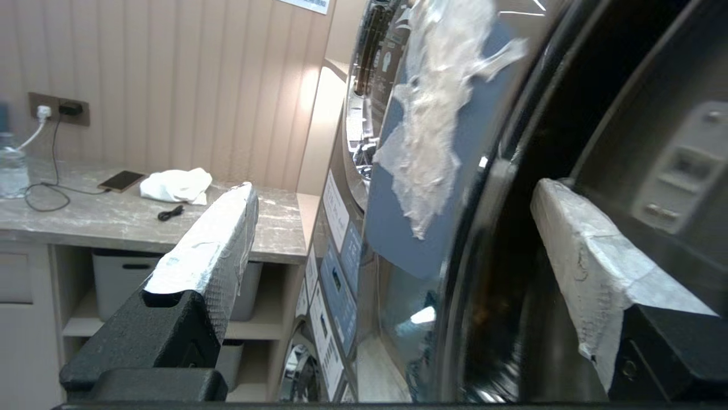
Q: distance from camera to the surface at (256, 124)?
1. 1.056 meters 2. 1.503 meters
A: 2
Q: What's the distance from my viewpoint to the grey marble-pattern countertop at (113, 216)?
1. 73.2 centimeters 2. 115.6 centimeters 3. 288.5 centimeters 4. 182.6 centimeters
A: 2
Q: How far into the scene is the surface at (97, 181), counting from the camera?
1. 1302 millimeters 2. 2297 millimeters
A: 1
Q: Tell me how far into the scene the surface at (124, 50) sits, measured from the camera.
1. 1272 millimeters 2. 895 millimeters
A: 1
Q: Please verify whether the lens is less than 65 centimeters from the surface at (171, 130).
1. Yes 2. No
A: 2
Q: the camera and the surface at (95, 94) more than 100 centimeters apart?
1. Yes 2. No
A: 1
